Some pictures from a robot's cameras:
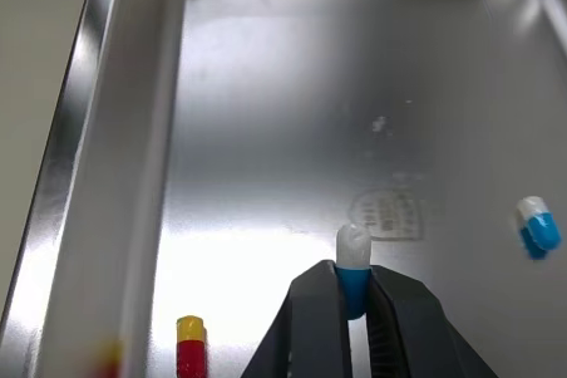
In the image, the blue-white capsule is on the right.
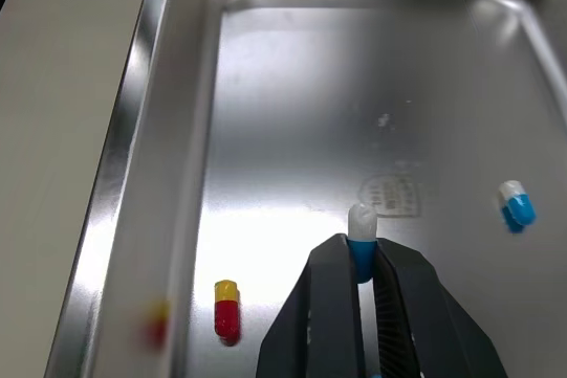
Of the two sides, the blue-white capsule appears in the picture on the right.
